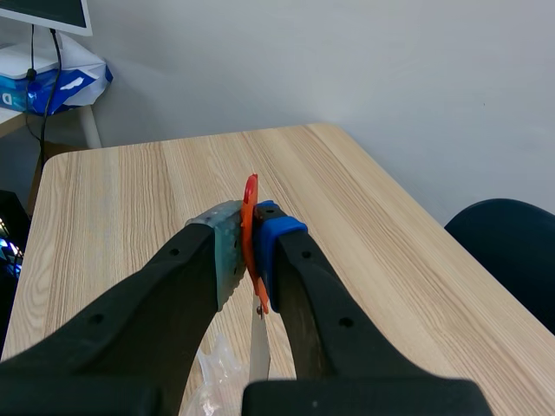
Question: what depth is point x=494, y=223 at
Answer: 0.50 m.

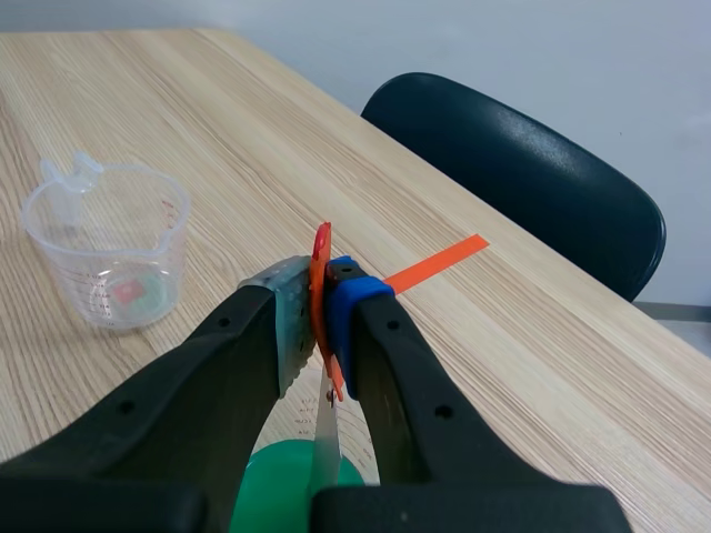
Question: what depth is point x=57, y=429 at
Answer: 0.25 m.

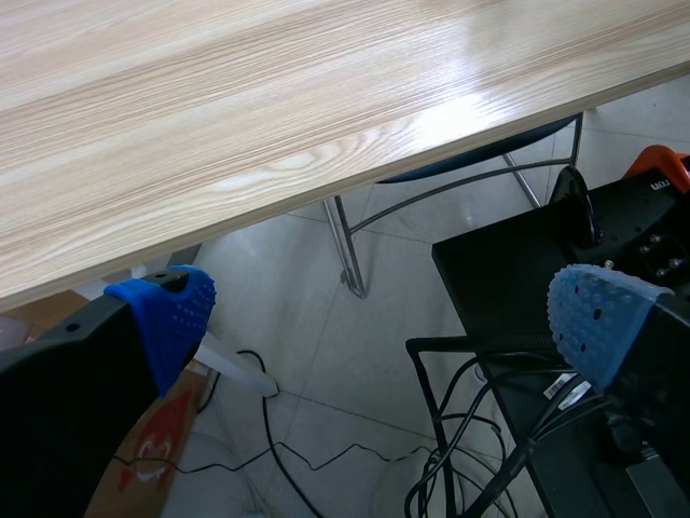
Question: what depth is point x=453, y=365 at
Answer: 0.94 m.

